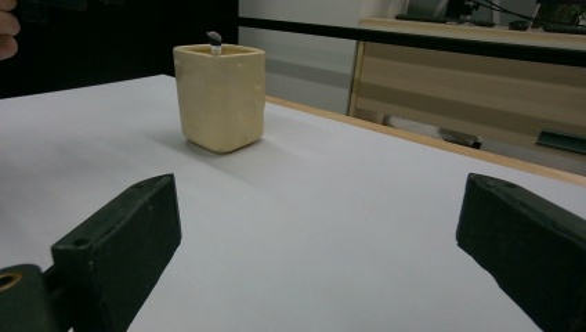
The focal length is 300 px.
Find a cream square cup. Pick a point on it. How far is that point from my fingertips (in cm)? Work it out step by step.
Where the fingertips would meet: pixel (316, 183), depth ~ 11.2 cm
Cream square cup: pixel (220, 79), depth ~ 30.0 cm
Forward = object depth - fingertip depth = 30.0 - 11.2 = 18.8 cm
Right of the fingertips ~ -8.1 cm
Down from the fingertips ~ -9.3 cm
Straight-line distance = sqrt(forward**2 + right**2 + down**2) = sqrt(18.8**2 + (-8.1)**2 + (-9.3)**2) = 22.5 cm
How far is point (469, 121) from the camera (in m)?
1.30
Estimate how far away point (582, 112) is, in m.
1.07
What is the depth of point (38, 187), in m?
0.27
